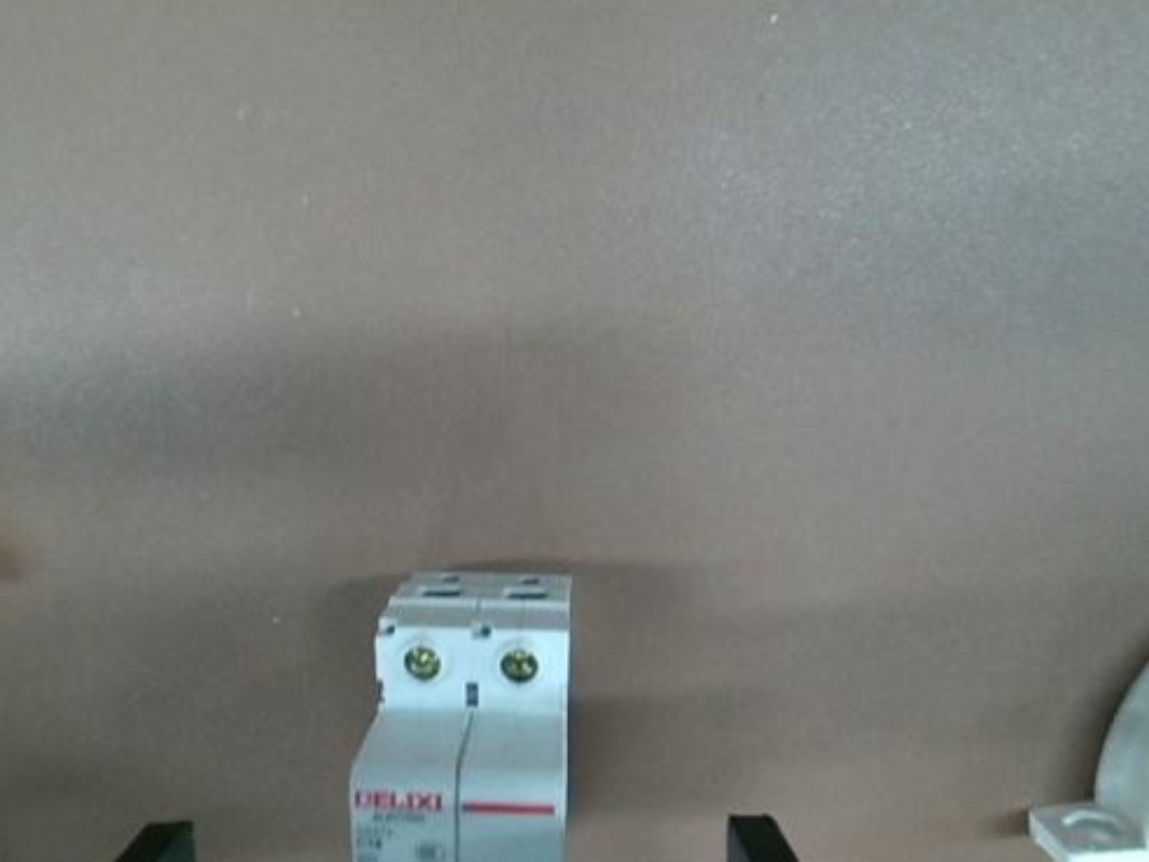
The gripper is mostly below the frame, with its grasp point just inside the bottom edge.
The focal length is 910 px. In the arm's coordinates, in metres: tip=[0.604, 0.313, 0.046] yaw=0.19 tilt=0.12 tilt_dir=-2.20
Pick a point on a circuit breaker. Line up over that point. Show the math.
Circuit breaker: at (461, 846)
Going straight down, the gripper lands at: (462, 835)
Gap right in the image ≈ 0.001 m
Gap up in the image ≈ 0.007 m
Image right, in the arm's axes = (cos(yaw), sin(yaw)) = (cos(0.19), sin(0.19)) = (0.982, 0.189)
Image up, in the arm's axes = (-sin(yaw), cos(yaw)) = (-0.189, 0.982)
Move = gap right * image right + gap up * image up = 0.001 * (0.982, 0.189) + 0.007 * (-0.189, 0.982) = (0.000, 0.007) m
Target = tip + move = (0.604, 0.313) + (0.000, 0.007) = (0.604, 0.320) m
Length of the move = sqrt(0.000^2 + 0.007^2) = 0.007 m
Lined up before the move (within 0.02 m)? 0.007 < 0.02, so yes
